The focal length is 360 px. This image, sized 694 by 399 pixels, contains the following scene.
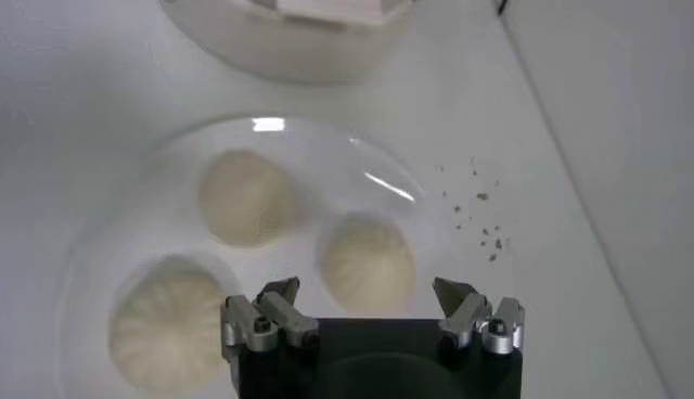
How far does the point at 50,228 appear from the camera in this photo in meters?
0.274

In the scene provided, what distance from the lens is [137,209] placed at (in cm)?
27.8

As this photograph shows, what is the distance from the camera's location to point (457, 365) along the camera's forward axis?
13.8 cm

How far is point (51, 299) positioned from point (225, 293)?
0.393 feet

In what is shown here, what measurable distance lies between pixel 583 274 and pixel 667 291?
0.075m

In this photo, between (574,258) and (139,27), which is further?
(574,258)

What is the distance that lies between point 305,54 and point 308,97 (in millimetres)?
53

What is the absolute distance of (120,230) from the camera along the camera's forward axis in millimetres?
269

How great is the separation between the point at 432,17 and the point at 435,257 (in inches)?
13.46

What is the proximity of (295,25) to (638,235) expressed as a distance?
42.4cm

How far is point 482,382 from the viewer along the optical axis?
0.131 meters

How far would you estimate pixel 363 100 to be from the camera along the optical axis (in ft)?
1.341

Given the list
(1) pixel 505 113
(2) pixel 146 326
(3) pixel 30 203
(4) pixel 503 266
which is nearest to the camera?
(2) pixel 146 326

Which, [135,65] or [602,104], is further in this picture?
[602,104]

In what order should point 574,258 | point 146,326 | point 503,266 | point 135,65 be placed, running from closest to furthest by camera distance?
point 146,326 → point 135,65 → point 503,266 → point 574,258

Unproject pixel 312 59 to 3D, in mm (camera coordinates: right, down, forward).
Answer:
(-37, -141, 349)

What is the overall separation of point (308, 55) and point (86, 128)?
0.206m

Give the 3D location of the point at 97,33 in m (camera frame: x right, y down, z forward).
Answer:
(-0.244, -0.163, 0.342)

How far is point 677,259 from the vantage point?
366 millimetres

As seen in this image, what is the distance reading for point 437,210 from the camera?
38.3cm

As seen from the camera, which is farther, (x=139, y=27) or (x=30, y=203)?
(x=139, y=27)

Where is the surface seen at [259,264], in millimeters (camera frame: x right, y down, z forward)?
(-78, 51, 306)

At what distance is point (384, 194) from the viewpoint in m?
0.361
